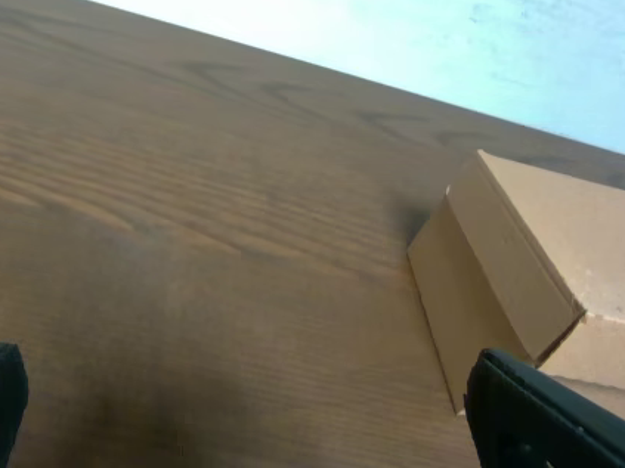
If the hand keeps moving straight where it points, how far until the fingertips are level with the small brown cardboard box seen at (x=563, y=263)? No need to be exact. 127 mm
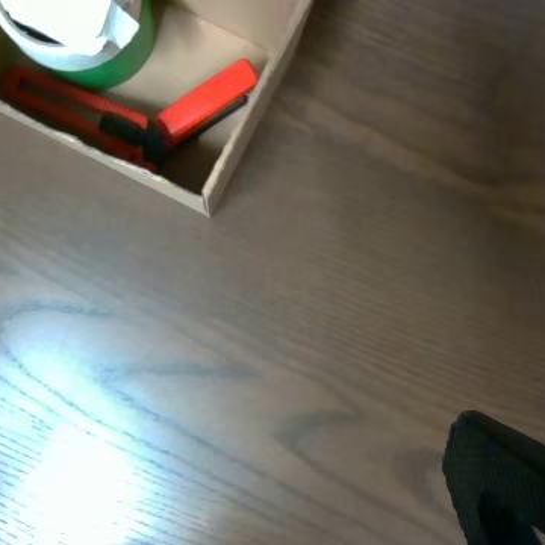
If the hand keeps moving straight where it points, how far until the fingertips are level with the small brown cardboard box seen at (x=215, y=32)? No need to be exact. 331 mm
